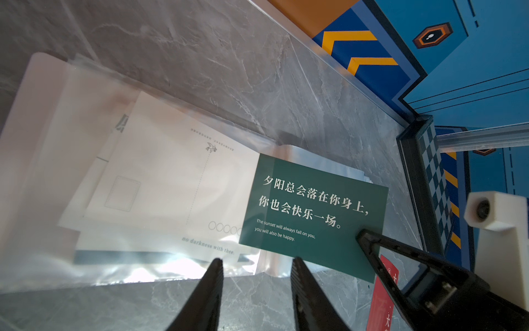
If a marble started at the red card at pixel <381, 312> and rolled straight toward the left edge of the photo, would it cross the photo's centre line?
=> yes
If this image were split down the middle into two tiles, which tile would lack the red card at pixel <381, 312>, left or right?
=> left
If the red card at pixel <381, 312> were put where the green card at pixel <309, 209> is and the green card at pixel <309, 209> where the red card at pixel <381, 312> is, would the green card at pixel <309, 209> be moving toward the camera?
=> no
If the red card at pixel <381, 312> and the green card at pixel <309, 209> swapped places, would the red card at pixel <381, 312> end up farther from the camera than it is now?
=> no
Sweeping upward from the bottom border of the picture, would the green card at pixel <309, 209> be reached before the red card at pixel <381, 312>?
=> no
